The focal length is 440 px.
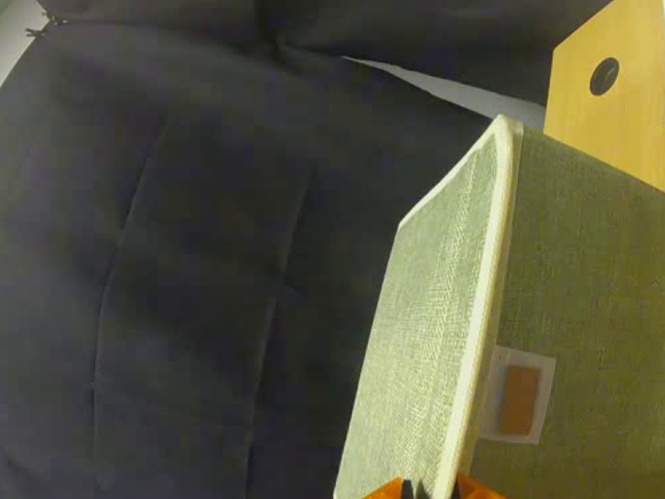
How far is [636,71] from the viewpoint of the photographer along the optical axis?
0.337m

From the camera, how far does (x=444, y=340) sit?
16.6 cm

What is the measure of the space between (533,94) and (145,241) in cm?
88.6

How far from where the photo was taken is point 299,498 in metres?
0.846

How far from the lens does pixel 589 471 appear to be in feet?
0.462

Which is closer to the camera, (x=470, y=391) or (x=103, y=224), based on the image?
(x=470, y=391)

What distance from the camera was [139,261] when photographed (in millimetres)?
905

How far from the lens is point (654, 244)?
174mm

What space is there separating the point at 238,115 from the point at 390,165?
358 millimetres

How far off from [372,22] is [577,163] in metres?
0.714

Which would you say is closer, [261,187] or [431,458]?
[431,458]

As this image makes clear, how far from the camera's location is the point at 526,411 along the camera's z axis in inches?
5.70

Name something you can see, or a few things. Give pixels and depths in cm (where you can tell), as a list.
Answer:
- lid (428, 313)
- box (616, 340): 15.7 cm

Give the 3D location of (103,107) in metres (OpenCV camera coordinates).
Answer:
(-0.581, -0.411, 0.931)

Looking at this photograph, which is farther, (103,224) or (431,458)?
(103,224)

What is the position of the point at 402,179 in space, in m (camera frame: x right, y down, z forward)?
(0.141, -0.170, 0.912)

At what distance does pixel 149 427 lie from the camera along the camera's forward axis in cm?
86.3

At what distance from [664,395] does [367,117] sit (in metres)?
0.872
